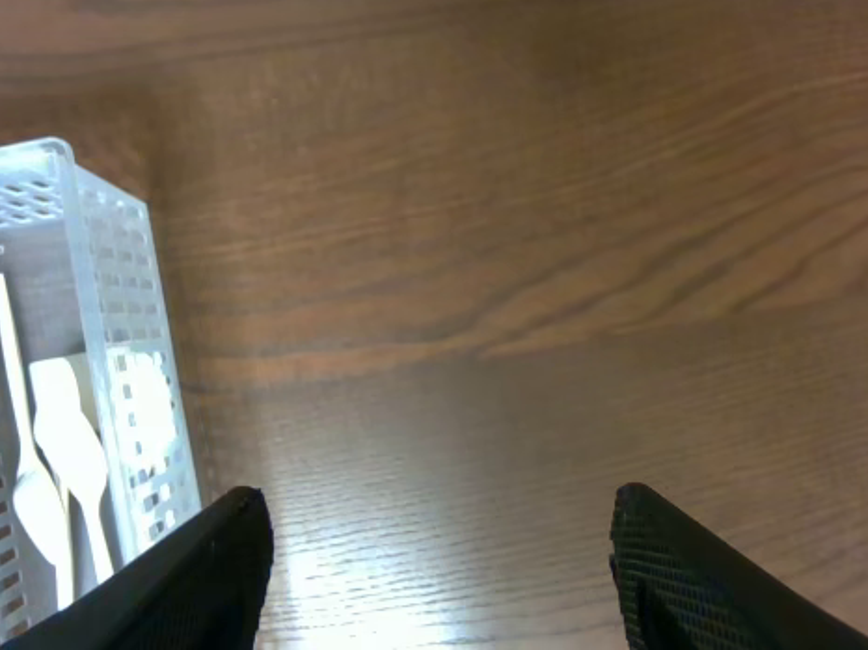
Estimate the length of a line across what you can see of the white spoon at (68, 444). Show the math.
Physical size ≈ 12.1 cm
Edge pixels: (38, 361), (111, 558)
Apparent size = sqrt((111 - 38)^2 + (558 - 361)^2) = 210 px
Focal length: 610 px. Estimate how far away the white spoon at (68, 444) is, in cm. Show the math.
Depth = focal length * physical size / apparent size = 610 * 12.1 / 210 = 35.1 cm
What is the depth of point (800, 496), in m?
0.342
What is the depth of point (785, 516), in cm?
34.2
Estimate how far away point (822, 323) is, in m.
0.342
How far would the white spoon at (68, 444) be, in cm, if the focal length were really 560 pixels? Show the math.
Depth = focal length * physical size / apparent size = 560 * 12.1 / 210 = 32.3 cm
